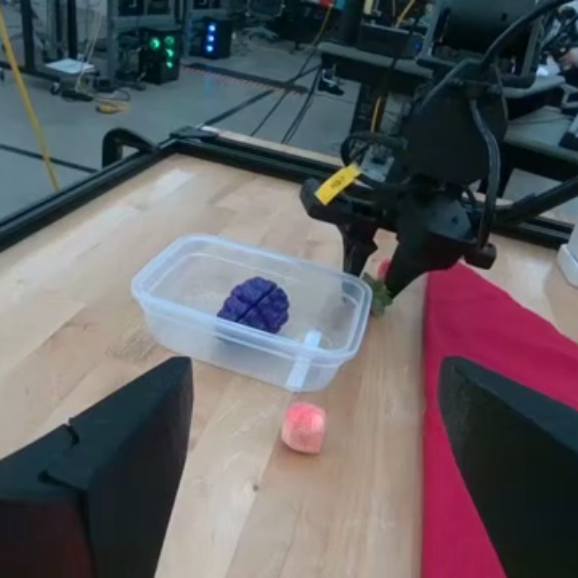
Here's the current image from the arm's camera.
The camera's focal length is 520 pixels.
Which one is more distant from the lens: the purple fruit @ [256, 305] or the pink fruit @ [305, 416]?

purple fruit

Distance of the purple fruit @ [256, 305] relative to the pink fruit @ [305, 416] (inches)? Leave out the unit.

4.1

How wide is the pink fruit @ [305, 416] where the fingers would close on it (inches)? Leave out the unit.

1.0

